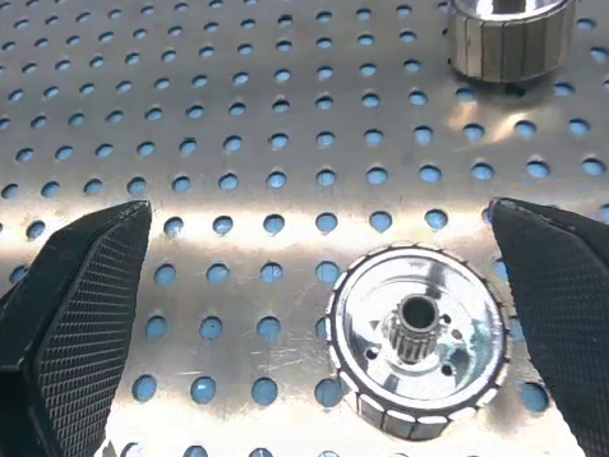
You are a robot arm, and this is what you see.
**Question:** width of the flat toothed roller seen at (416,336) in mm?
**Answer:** around 38 millimetres

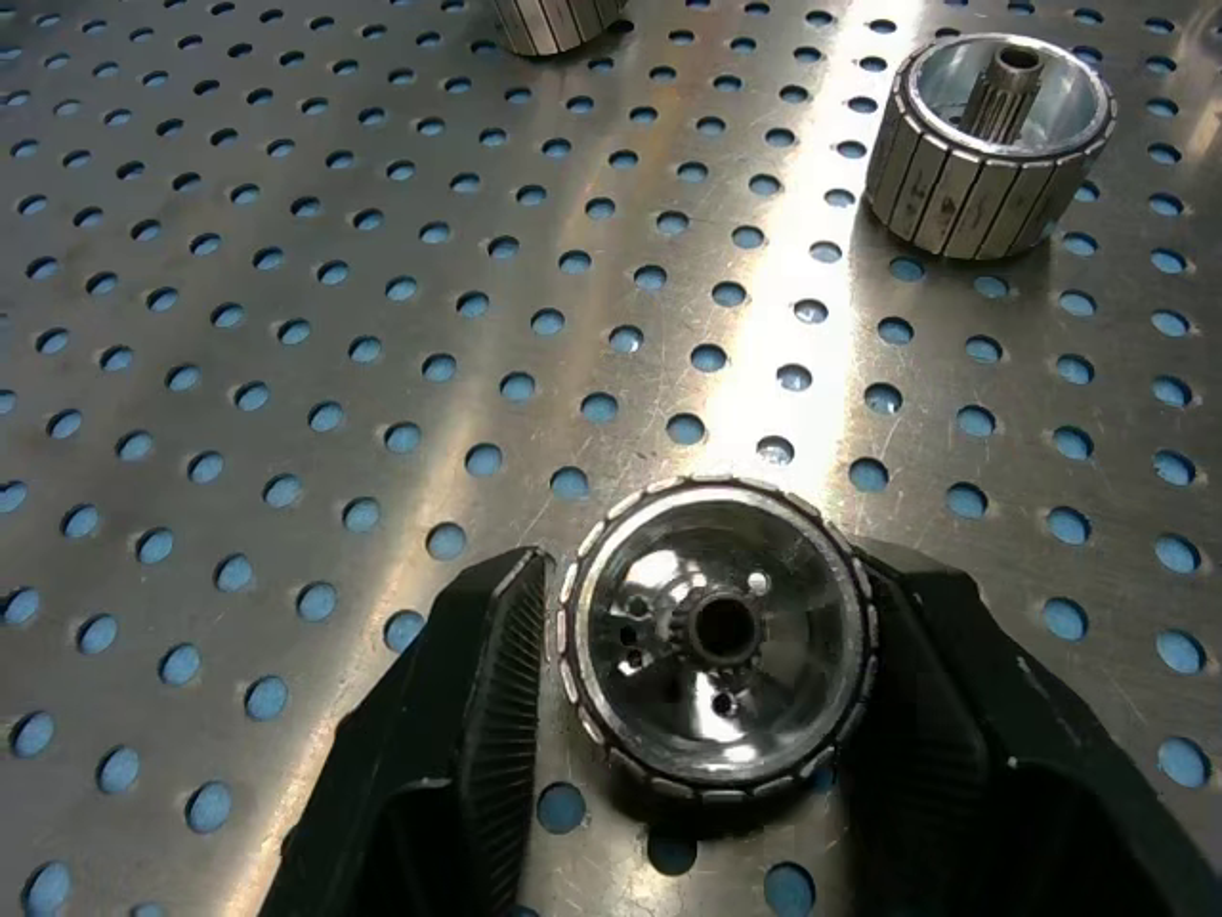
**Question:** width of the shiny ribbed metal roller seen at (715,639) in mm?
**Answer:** around 39 millimetres

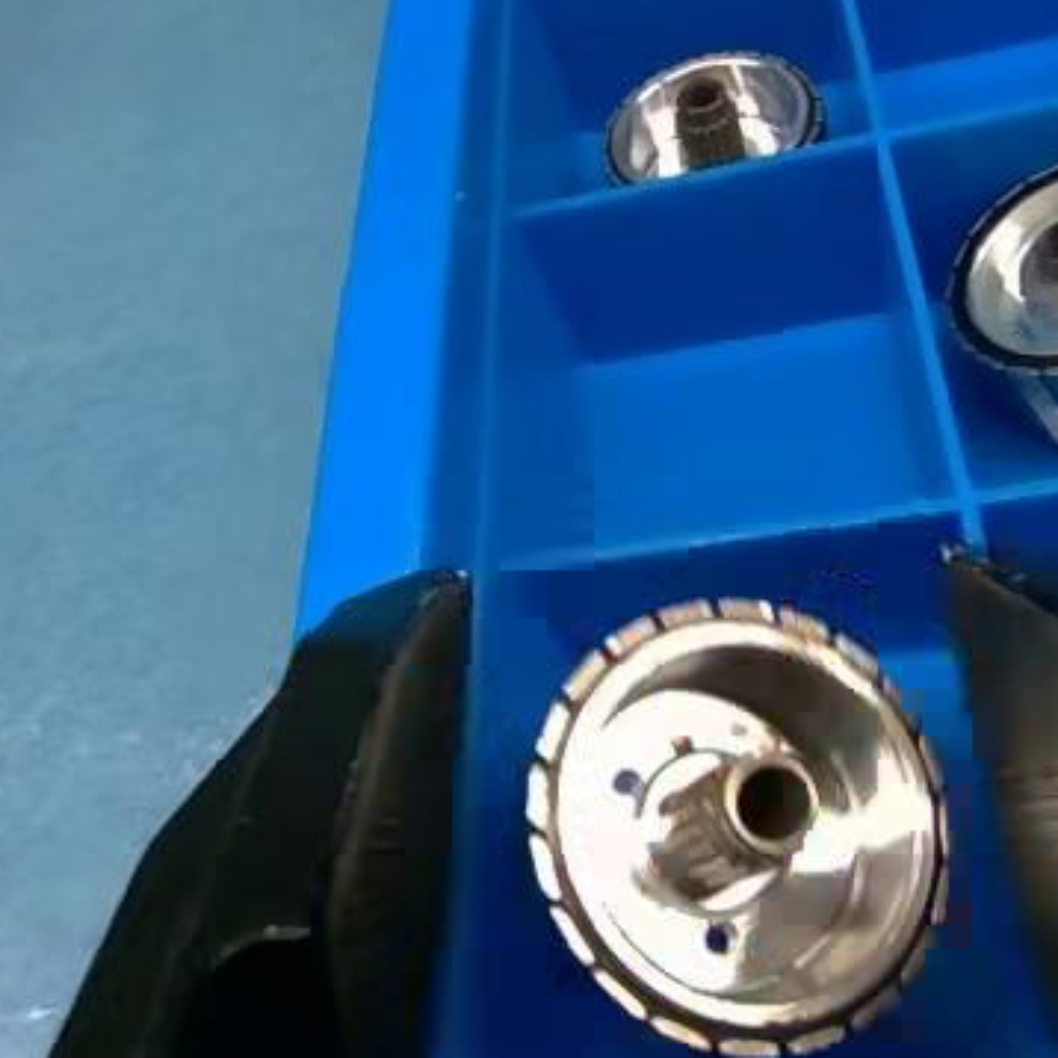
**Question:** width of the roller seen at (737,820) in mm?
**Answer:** around 38 millimetres

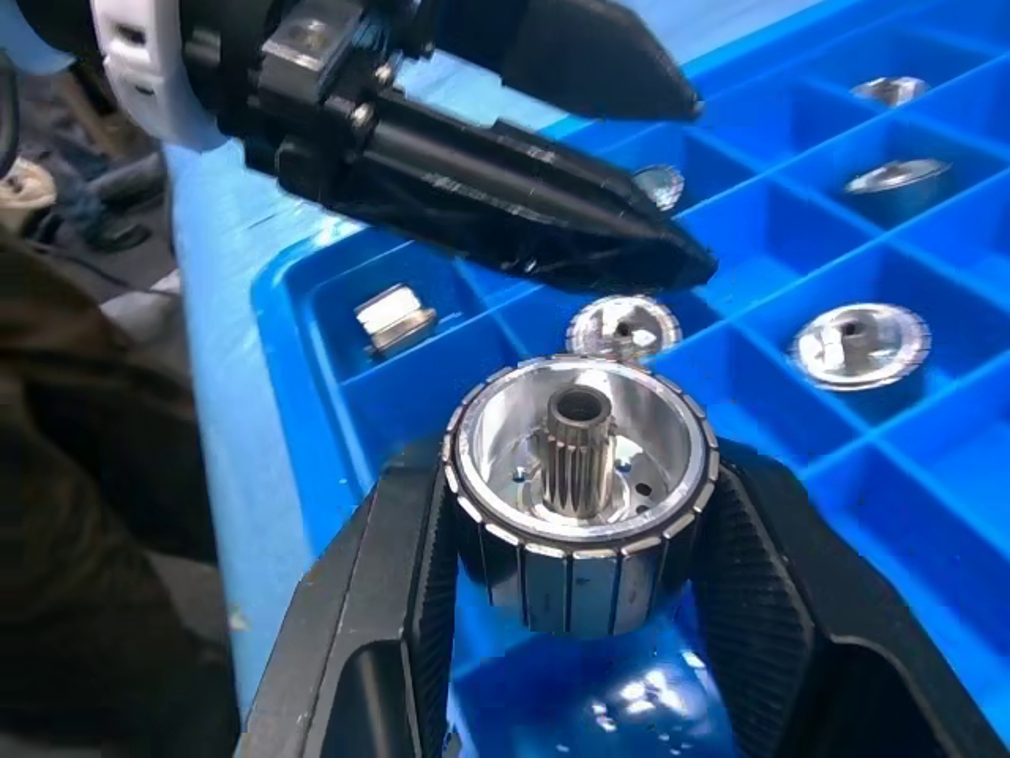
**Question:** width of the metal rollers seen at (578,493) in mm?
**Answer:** around 34 millimetres

